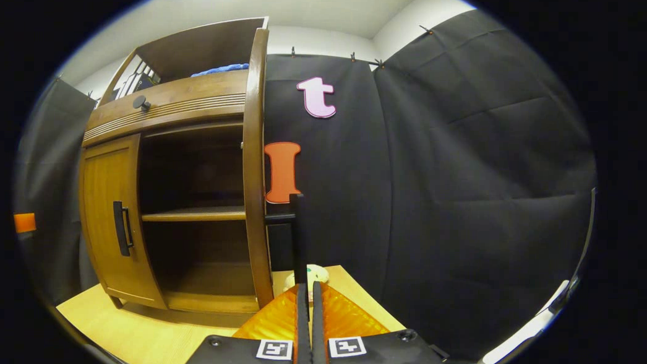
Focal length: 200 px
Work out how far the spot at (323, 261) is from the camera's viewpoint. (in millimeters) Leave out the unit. 1029
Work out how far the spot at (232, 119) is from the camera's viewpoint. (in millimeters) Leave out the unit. 372
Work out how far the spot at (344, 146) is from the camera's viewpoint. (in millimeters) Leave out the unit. 1073
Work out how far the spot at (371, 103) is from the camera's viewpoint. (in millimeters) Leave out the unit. 1124
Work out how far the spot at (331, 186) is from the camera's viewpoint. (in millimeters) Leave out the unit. 1050
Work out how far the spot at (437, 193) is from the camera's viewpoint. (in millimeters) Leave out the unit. 804
